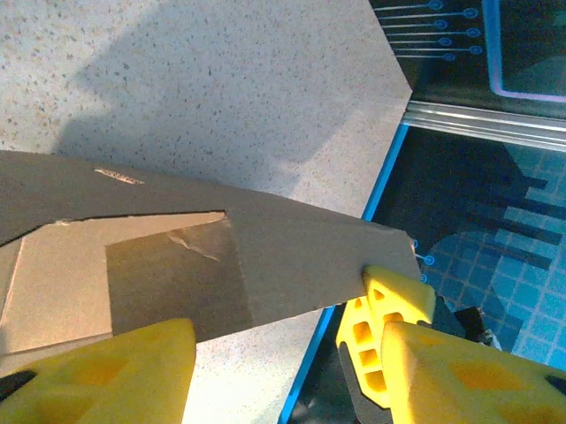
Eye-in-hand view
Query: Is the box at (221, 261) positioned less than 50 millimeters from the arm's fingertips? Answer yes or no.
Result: Yes
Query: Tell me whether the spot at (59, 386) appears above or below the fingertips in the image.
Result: Below
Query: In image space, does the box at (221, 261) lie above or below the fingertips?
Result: Above
